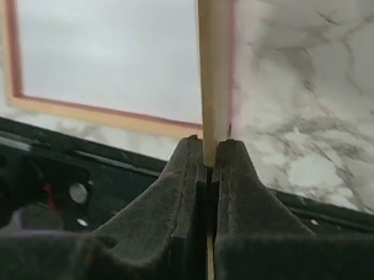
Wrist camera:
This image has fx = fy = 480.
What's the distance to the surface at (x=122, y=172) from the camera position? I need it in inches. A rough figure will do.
~25 in
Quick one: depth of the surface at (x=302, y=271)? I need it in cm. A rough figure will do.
~3 cm
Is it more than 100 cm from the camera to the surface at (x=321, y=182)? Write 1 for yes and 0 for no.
0
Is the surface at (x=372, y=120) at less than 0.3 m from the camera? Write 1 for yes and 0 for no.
0
